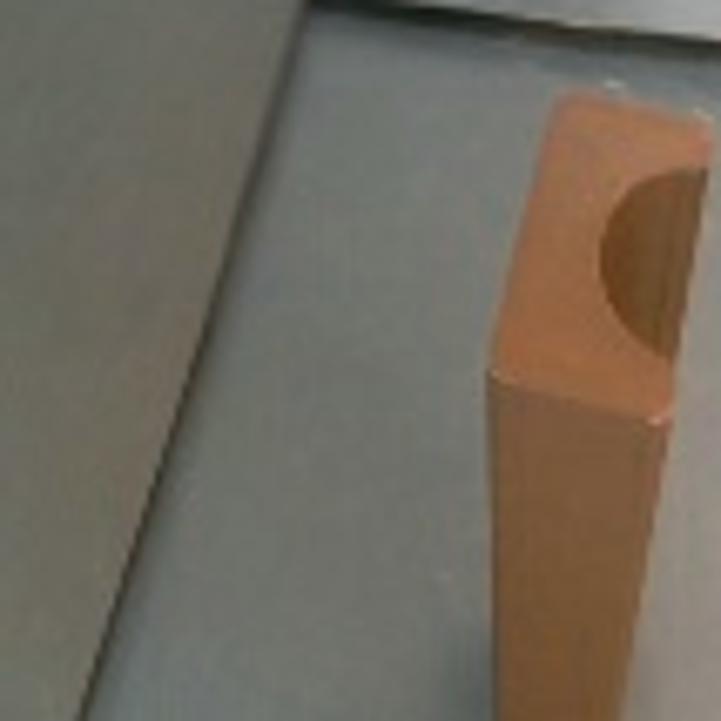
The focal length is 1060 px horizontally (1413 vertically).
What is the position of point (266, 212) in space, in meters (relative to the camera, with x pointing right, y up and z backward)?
(-0.032, 0.039, -0.379)

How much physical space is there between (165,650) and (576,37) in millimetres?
224

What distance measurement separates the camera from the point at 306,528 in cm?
32.3

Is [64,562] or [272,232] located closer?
[64,562]

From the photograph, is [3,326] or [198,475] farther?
[198,475]

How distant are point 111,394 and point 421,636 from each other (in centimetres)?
10.6

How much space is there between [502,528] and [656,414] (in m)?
0.042

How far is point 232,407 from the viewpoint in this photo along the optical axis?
1.131 feet

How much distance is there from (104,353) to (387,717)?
11.6 cm

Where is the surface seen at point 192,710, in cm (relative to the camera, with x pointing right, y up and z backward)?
(-4.5, -7.2, -30.2)

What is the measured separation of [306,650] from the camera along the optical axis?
1.003ft

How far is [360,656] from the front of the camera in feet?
0.994

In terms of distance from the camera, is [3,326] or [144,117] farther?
[144,117]

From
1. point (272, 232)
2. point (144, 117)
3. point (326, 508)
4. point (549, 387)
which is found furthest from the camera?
point (272, 232)

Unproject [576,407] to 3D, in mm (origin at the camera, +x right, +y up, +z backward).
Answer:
(32, -5, -156)

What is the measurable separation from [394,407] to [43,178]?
0.381 feet

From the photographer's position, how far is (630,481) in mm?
164

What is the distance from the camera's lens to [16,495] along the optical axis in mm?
299

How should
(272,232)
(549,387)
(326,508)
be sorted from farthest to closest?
(272,232), (326,508), (549,387)

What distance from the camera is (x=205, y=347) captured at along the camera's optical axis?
0.356 m

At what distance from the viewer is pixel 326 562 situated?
1.040 feet

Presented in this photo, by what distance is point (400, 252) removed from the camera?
0.365 m

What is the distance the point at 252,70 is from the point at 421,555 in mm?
153
